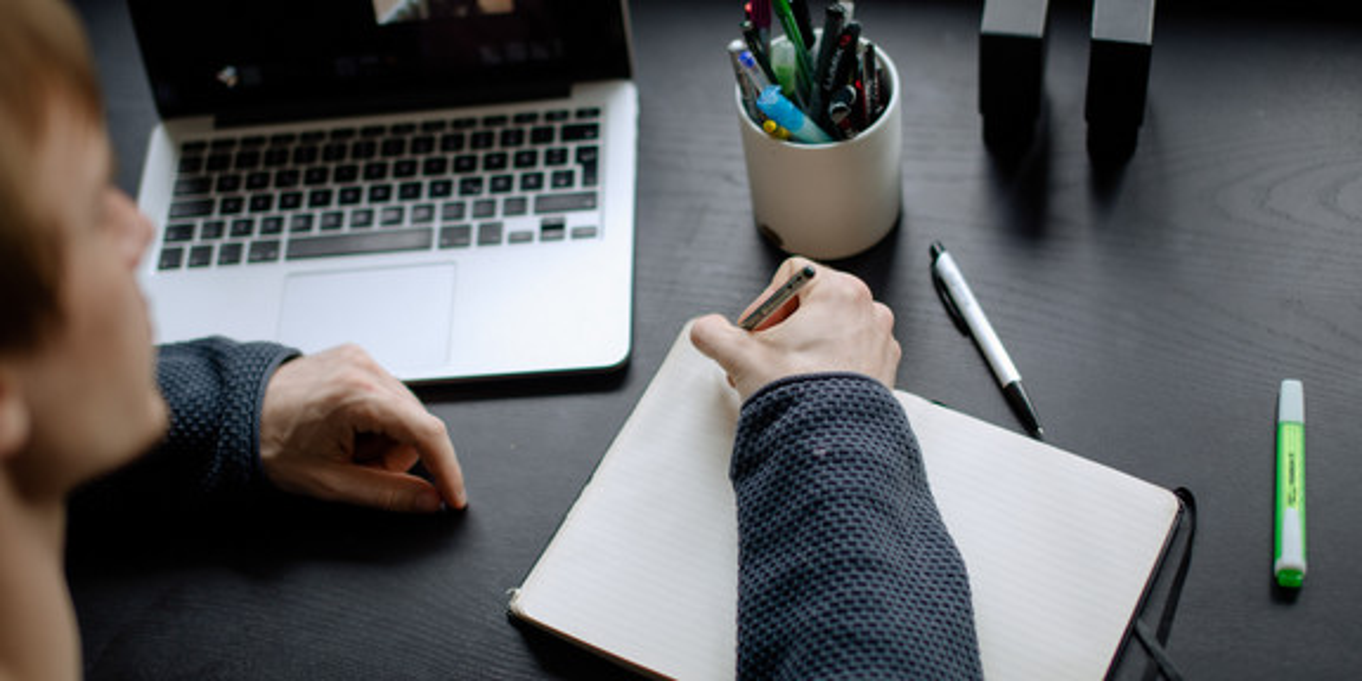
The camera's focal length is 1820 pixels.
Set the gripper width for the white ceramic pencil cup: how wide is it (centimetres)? 9.2 cm
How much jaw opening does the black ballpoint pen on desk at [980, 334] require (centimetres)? 1.2 cm
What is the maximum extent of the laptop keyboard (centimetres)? 26.6 cm
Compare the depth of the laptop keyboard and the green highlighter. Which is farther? the laptop keyboard
